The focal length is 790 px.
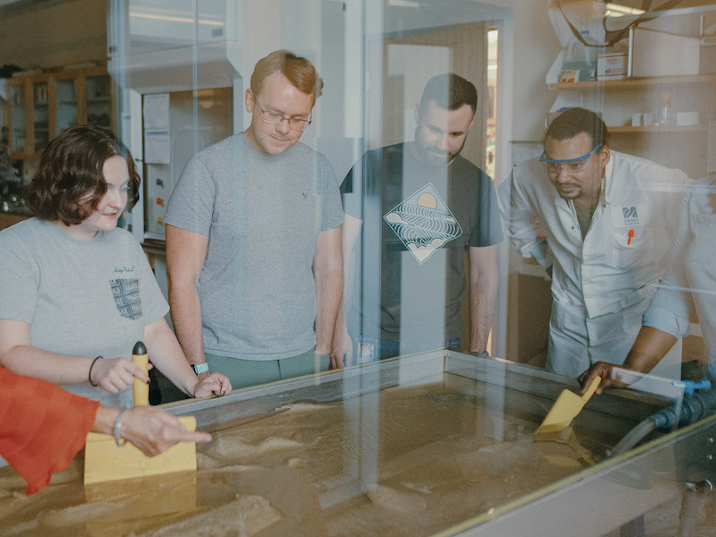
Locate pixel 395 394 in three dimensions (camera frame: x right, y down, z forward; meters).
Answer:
(0.07, 0.25, 1.64)

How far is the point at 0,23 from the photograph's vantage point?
480 cm

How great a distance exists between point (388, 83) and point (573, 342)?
137cm

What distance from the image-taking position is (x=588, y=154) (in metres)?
2.48

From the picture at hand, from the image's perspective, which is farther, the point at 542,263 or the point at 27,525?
the point at 542,263

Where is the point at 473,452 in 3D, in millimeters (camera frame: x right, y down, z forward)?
(189, 306, 1372)

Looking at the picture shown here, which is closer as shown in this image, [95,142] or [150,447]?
[150,447]

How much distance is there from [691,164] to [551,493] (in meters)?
1.80

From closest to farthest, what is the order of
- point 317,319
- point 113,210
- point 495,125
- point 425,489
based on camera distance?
point 425,489 < point 113,210 < point 317,319 < point 495,125

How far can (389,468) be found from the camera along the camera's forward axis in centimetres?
128

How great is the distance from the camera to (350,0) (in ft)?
10.7

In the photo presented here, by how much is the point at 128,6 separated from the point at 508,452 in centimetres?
375

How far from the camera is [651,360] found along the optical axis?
2.17m

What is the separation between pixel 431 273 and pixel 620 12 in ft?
4.19

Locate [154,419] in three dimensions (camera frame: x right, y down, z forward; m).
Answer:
(-0.29, 0.22, 1.13)

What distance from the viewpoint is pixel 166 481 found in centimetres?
116

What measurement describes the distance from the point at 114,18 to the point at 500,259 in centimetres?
304

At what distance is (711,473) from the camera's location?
157 cm

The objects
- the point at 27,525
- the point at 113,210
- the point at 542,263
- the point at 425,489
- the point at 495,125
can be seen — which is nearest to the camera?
the point at 27,525

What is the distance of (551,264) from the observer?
270 centimetres

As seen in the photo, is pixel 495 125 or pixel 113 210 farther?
pixel 495 125

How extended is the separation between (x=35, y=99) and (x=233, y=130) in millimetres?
2075

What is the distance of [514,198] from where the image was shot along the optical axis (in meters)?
2.76
